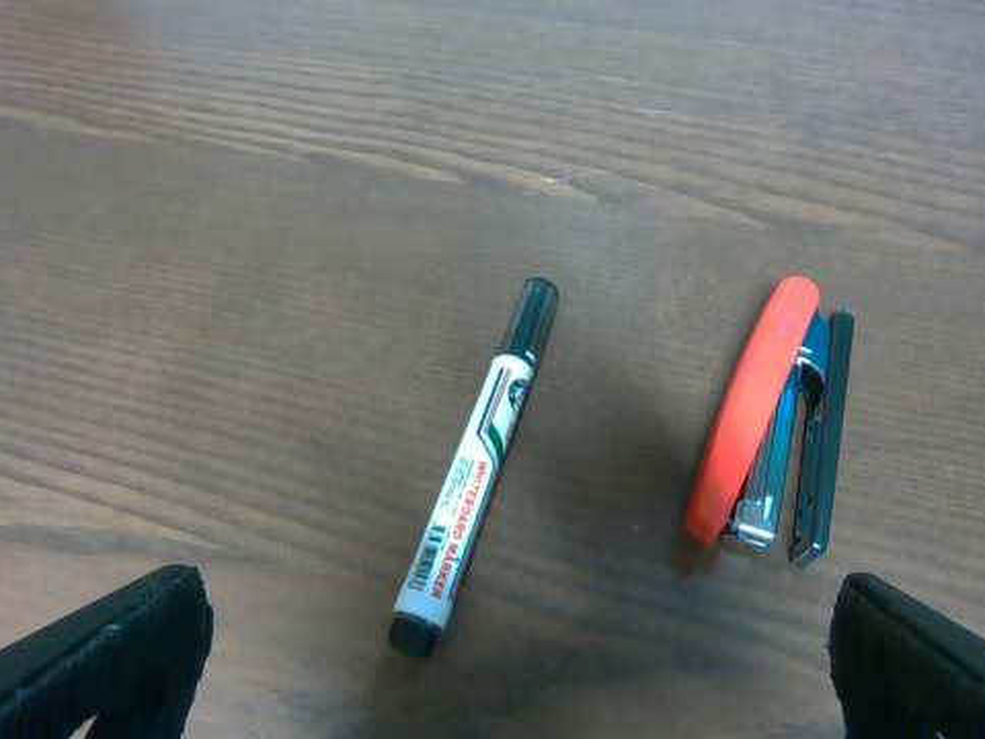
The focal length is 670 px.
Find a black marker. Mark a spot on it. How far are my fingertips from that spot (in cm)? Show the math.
Where the fingertips would meet: pixel (505, 606), depth ≈ 9.5 cm
Black marker: pixel (473, 473), depth ≈ 20.9 cm
Forward = object depth - fingertip depth = 20.9 - 9.5 = 11.4 cm
Right of the fingertips ≈ -1.1 cm
Down from the fingertips ≈ -0.2 cm
Distance = √(forward² + right² + down²) = √(11.4² + (-1.1)² + (-0.2)²) = 11.5 cm
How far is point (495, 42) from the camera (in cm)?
36.2
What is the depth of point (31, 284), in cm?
27.1
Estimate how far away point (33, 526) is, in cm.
21.5
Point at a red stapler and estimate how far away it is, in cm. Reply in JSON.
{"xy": [768, 436], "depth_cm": 21.5}
